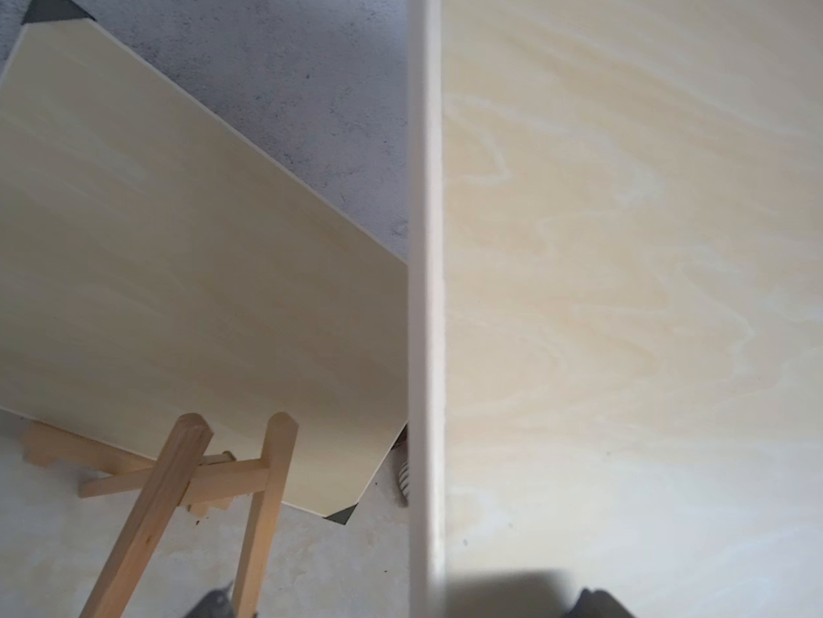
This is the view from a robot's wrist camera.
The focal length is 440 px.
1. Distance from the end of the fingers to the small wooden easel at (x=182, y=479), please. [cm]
approx. 21.8 centimetres
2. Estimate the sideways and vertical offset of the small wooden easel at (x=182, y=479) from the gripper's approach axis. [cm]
13.1 centimetres to the left, 9.8 centimetres down
